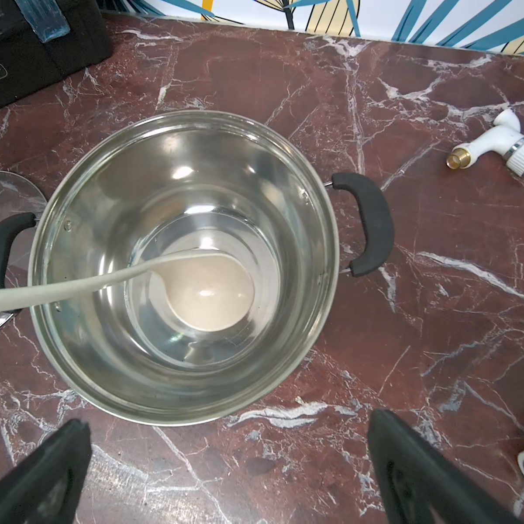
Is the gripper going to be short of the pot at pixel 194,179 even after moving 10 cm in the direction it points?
Yes.
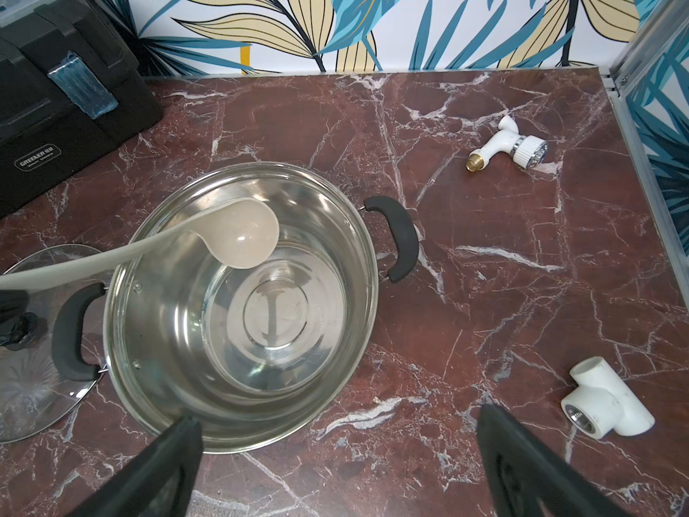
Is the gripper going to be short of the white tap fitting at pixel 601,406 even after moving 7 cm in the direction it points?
Yes.
